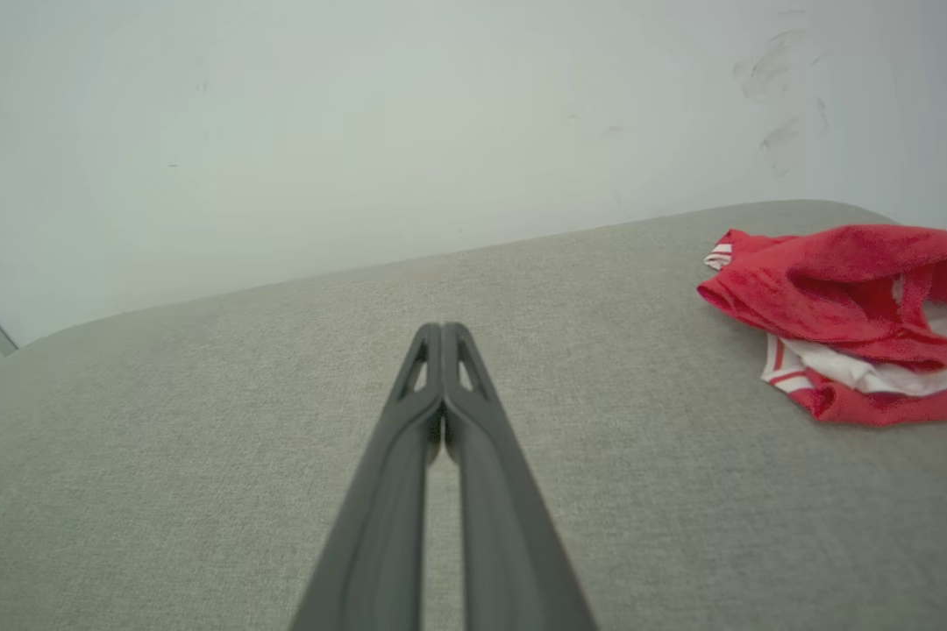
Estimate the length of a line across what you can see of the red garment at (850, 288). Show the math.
Real span: about 6.4 cm
Edge pixels: (842, 350), (859, 225)
Span in the image = sqrt((859 - 842)^2 + (350 - 225)^2) = 126 px
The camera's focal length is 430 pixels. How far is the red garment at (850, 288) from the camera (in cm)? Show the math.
Depth = focal length * real span / span in the image = 430 * 6.4 / 126 = 21.8 cm
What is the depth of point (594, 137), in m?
0.580
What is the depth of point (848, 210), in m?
0.398
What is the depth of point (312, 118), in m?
0.613
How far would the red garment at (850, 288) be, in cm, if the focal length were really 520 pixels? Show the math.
Depth = focal length * real span / span in the image = 520 * 6.4 / 126 = 26.4 cm
